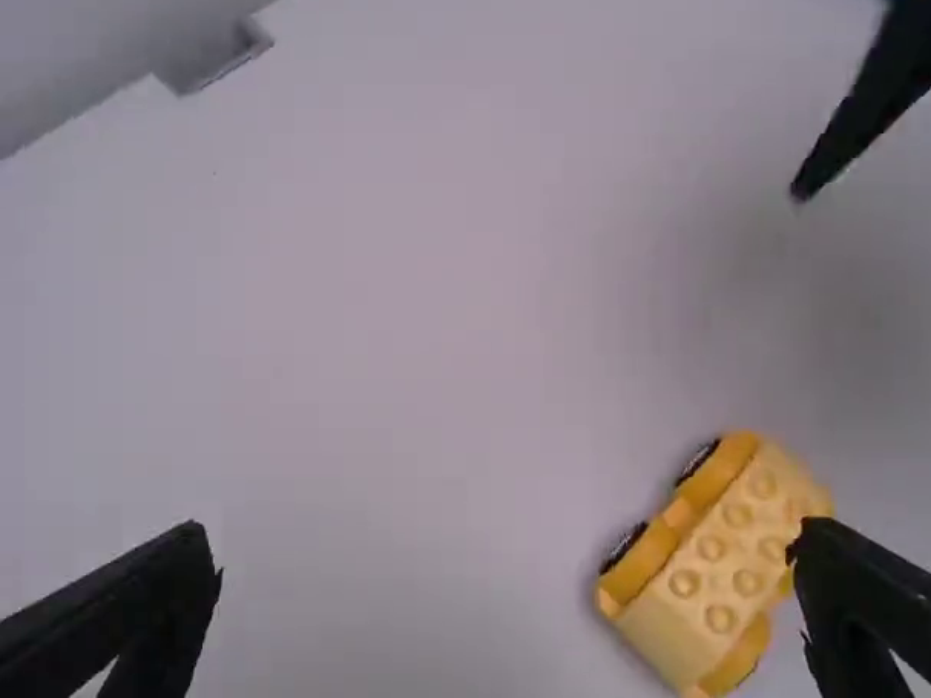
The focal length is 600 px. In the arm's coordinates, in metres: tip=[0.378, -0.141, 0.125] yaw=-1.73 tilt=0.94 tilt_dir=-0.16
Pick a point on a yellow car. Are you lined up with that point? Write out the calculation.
Yellow car: pixel (727, 566)
Spot straight below the gripper: (508, 612)
Gap right in the image: about 0.078 m
Gap up in the image: about 0.013 m
Image right, in the arm's axes = (cos(yaw), sin(yaw)) = (cos(-1.73), sin(-1.73)) = (-0.159, -0.987)
Image up, in the arm's axes = (-sin(yaw), cos(yaw)) = (0.987, -0.159)
Move = gap right * image right + gap up * image up = 0.078 * (-0.159, -0.987) + 0.013 * (0.987, -0.159) = (0.000, -0.079) m
Target = tip + move = (0.378, -0.141) + (0.000, -0.079) = (0.378, -0.220) m
Length of the move = sqrt(0.000^2 + (-0.079)^2) = 0.079 m
Lined up (within 0.02 m)? 0.079 >= 0.02, so no
